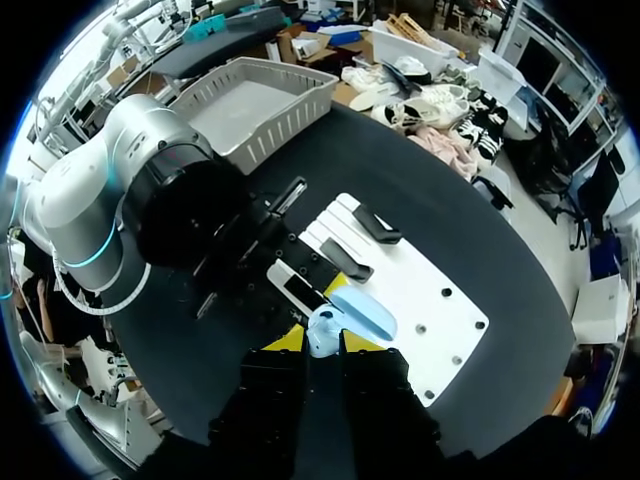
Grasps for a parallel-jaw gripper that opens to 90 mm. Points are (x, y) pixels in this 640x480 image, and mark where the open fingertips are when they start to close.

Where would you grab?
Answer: [[363, 241], [384, 218]]

